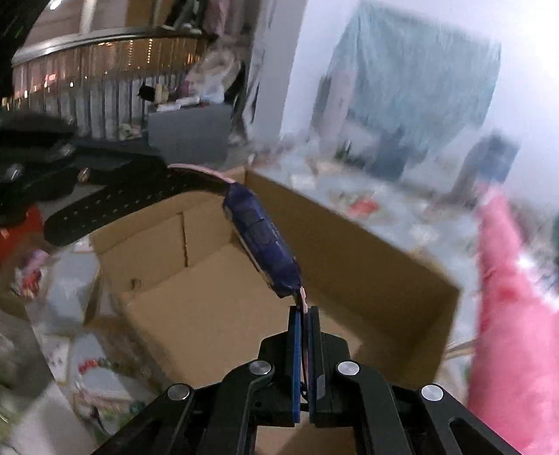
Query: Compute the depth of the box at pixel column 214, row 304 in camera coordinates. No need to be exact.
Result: 24 cm
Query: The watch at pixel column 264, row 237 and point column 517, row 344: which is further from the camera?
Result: Point column 517, row 344
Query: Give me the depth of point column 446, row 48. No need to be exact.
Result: 138 cm
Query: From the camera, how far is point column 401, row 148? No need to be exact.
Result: 192 cm
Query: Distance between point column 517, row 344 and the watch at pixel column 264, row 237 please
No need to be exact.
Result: 37 cm
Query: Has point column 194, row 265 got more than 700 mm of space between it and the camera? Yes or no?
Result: No
